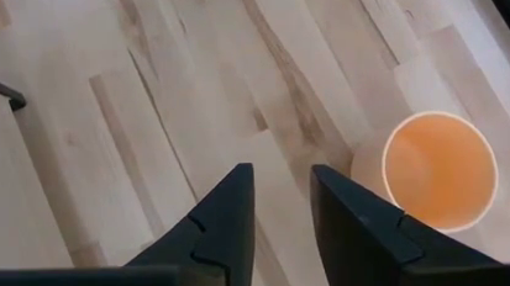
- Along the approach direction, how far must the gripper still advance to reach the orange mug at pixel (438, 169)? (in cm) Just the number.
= 21.1
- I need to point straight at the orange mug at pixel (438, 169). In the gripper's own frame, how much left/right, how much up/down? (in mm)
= right by 148; down by 111
